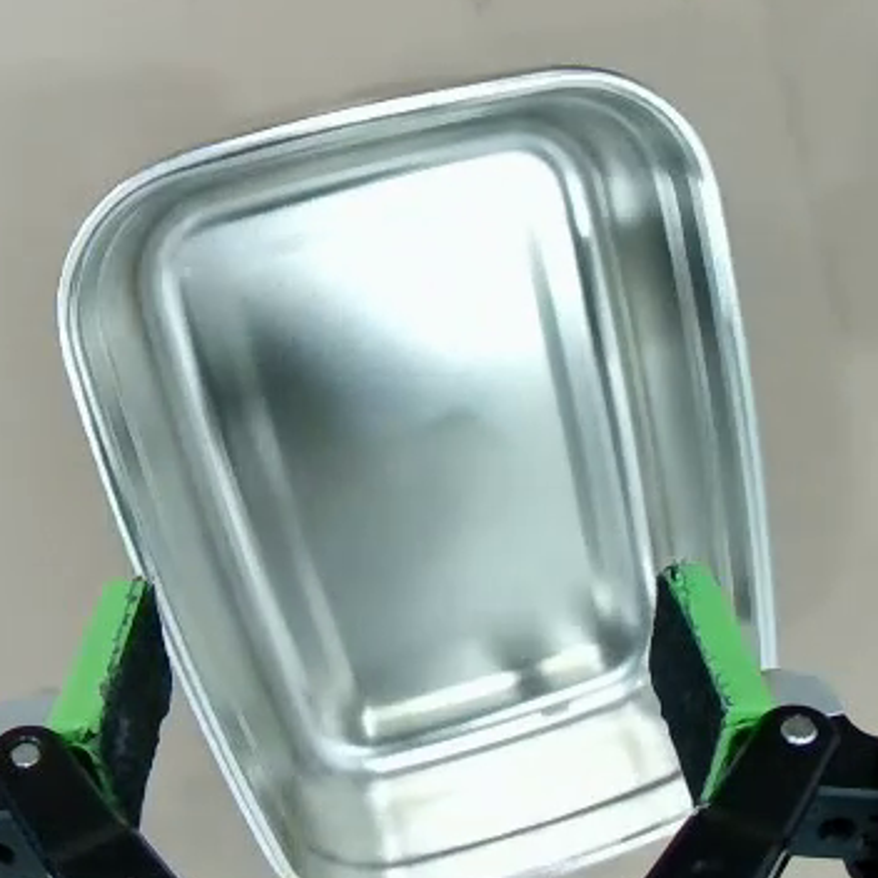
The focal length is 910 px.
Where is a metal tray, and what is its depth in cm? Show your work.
Pixel: (402, 355)
Endpoints: (131, 548), (754, 431)
Size in pixels = sqrt((754 - 131)^2 + (548 - 431)^2) = 634 px
Real size: about 17.1 cm
Distance from the camera = focal length * real size / size in pixels = 910 * 17.1 / 634 = 24.5 cm
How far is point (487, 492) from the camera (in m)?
0.237
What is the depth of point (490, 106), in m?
0.212
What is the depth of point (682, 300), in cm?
23.5
